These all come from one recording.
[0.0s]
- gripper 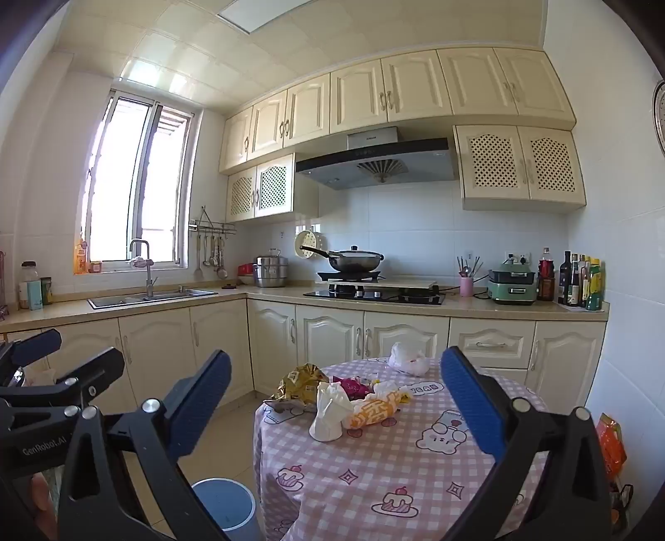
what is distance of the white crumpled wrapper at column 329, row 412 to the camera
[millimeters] About 342 millimeters
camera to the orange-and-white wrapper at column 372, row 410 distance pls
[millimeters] About 385 millimeters
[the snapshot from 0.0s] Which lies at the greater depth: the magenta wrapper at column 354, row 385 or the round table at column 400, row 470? The magenta wrapper
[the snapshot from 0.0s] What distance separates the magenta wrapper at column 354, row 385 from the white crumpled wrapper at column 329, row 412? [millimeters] About 115 millimeters
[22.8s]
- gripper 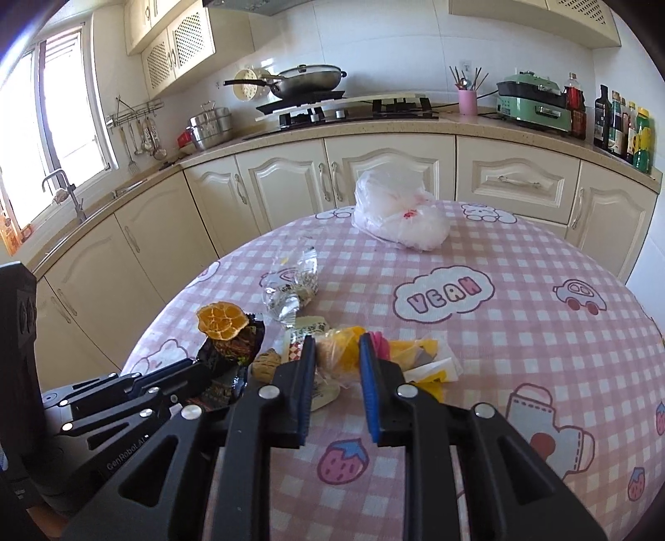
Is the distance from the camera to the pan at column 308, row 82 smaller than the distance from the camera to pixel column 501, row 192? No
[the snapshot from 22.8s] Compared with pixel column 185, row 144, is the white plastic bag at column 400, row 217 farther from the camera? No
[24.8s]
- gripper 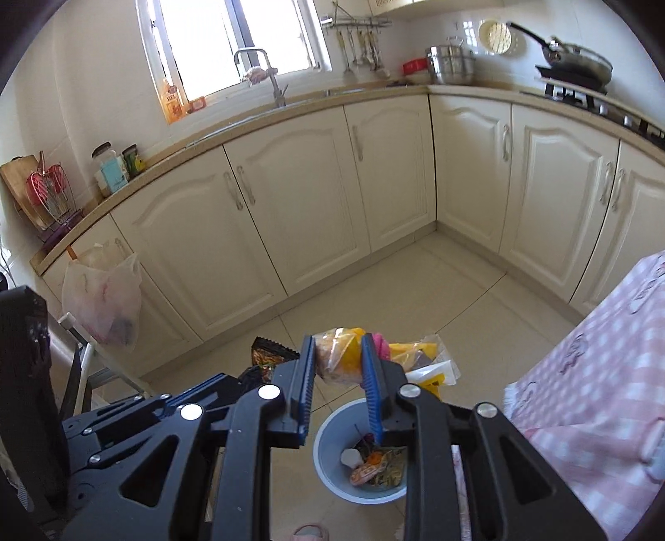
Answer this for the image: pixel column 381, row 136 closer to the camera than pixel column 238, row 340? Yes
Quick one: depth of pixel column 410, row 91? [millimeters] About 801 millimeters
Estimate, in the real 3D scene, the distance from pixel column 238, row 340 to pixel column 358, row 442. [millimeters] About 686 millimeters
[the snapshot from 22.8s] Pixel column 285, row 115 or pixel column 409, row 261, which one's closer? Pixel column 409, row 261
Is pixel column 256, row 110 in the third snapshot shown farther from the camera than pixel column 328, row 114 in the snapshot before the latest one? Yes
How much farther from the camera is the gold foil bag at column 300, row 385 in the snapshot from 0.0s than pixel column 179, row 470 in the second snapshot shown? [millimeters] 414 millimeters
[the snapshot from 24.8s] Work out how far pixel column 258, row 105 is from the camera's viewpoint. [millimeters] About 1050 millimeters
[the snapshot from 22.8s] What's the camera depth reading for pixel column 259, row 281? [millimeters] About 264 millimeters
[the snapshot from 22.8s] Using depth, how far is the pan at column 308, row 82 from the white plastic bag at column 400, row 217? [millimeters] About 927 millimeters
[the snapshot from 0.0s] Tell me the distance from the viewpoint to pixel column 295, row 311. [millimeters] About 1406 millimeters
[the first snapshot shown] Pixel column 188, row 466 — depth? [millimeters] About 847 millimeters
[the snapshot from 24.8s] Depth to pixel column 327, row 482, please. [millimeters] About 386 millimeters
